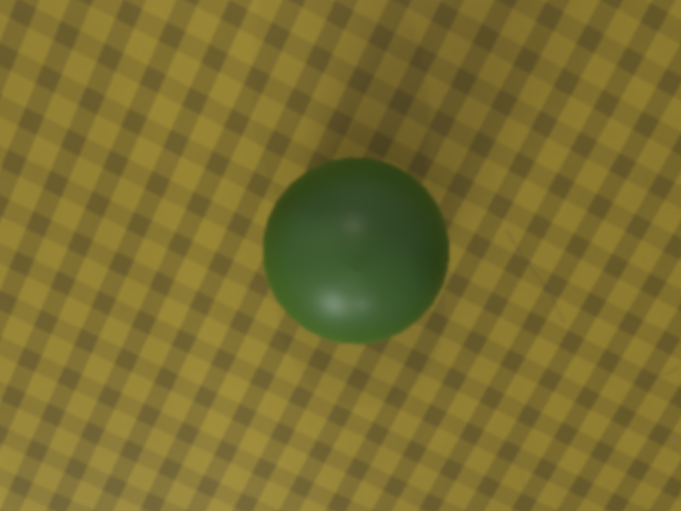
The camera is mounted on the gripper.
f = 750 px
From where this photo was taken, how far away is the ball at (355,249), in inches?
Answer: 9.2 in
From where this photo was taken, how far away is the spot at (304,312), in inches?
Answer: 9.8 in
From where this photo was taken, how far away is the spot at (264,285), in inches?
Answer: 12.0 in
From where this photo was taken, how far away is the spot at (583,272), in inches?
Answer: 11.9 in
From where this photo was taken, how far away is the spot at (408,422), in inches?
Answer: 12.3 in
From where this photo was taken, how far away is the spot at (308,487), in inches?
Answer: 12.4 in
